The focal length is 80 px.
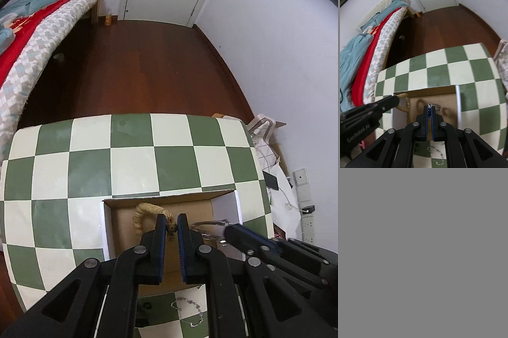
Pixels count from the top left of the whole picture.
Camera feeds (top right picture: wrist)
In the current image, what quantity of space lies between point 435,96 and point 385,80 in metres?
0.275

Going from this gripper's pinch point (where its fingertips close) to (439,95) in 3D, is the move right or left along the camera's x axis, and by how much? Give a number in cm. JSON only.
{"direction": "right", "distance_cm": 3.7}

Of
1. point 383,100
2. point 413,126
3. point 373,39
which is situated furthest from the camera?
point 373,39

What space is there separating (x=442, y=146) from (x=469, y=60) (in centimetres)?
29.5

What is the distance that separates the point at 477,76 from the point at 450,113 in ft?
0.469

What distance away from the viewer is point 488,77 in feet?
0.619

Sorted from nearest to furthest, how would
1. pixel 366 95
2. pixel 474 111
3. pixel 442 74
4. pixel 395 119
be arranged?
pixel 474 111
pixel 395 119
pixel 442 74
pixel 366 95

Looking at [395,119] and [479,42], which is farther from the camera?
[479,42]

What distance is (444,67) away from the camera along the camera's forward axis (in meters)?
0.260

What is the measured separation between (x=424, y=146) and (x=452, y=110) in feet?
0.502

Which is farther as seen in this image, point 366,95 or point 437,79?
point 366,95

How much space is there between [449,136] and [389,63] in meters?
1.293

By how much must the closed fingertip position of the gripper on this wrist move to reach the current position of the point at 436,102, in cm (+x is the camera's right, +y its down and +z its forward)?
(2.9, 1.3, 10.8)

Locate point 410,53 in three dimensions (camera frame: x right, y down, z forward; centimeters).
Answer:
(-19.4, -41.6, 102.0)

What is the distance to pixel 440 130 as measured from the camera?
7.2 centimetres

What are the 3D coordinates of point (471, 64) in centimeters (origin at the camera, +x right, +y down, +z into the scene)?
(15.4, -6.8, 22.5)

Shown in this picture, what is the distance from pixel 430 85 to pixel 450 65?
95 mm

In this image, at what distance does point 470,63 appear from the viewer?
0.742ft

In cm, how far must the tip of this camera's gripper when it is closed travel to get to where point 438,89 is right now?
7.2

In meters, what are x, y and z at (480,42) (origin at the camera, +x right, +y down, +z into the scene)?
(0.648, -0.509, 0.670)

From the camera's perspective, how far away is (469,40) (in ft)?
2.405

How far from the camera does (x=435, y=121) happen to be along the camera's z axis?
0.273 feet

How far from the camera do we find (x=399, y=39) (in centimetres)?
128.0

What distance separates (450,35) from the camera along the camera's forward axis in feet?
2.804

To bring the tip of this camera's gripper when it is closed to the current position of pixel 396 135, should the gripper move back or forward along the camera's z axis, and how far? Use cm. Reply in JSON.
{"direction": "back", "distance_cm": 6.3}

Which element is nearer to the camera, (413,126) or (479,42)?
(413,126)

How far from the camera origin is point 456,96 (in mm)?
216
